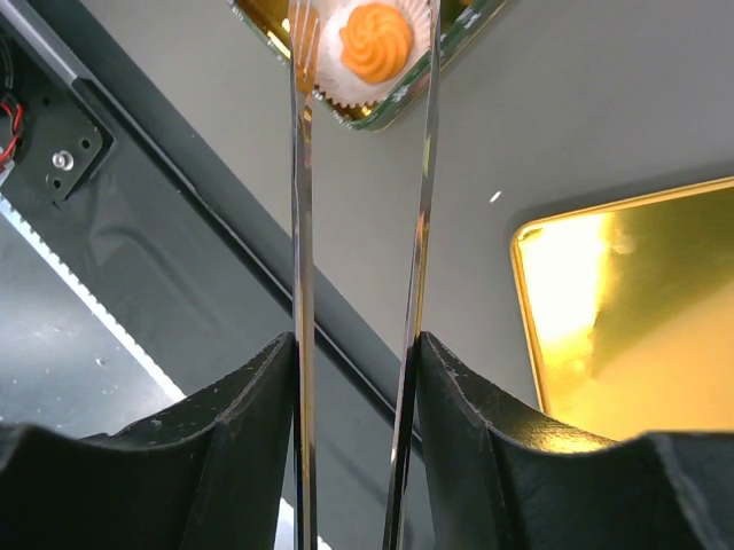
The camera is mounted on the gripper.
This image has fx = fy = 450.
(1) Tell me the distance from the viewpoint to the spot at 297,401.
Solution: 13.2 centimetres
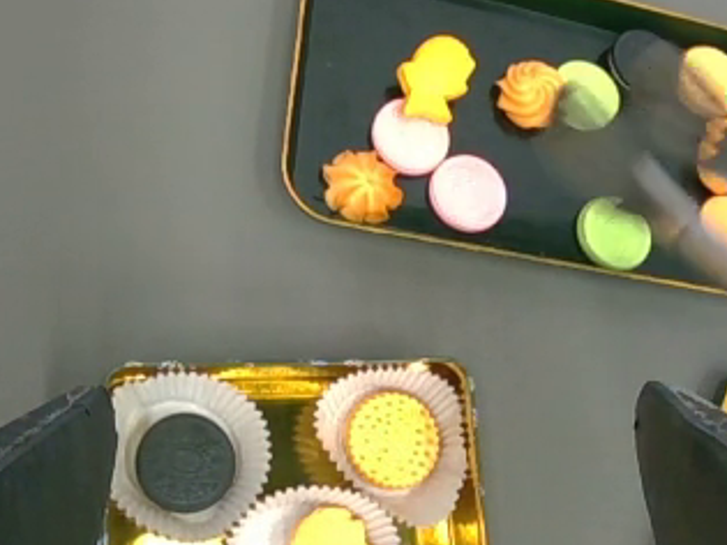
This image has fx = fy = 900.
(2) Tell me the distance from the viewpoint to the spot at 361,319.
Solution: 47.6 centimetres
